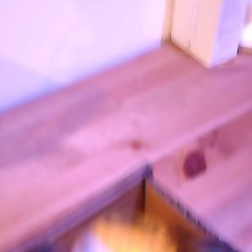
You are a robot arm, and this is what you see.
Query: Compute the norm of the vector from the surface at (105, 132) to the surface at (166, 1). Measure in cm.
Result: Best guess: 21.2 centimetres.
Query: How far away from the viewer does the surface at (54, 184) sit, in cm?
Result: The depth is 43.8 centimetres.
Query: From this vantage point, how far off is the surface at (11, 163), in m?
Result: Roughly 0.461 metres.
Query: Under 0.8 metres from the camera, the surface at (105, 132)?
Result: yes
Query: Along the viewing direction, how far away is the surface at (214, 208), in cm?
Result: Looks like 41.3 centimetres.
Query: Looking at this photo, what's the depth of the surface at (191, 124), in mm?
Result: It's about 504 millimetres away.
